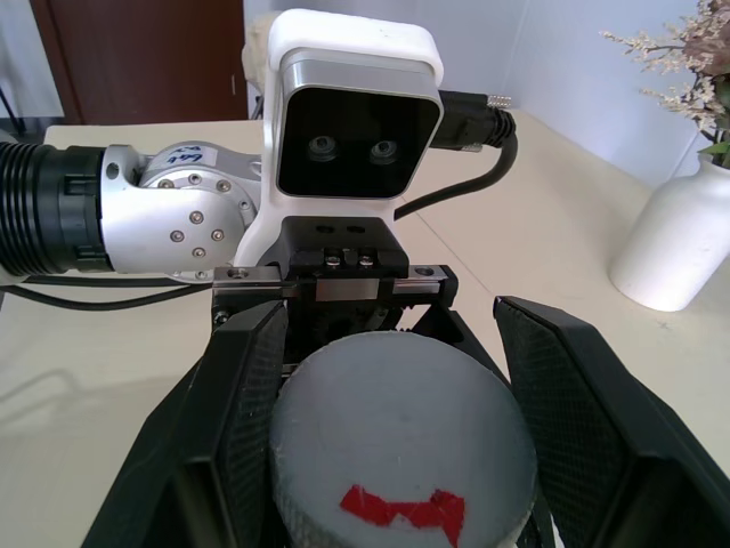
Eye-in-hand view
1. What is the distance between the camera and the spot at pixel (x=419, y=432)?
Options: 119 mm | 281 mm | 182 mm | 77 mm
77 mm
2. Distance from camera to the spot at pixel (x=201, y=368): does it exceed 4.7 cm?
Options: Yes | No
Yes
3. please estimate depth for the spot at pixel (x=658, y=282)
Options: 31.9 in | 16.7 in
16.7 in
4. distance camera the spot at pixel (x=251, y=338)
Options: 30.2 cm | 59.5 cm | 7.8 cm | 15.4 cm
7.8 cm
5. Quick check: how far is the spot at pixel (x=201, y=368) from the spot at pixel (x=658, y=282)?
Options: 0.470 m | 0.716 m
0.470 m
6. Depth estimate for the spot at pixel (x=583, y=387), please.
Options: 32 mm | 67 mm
67 mm
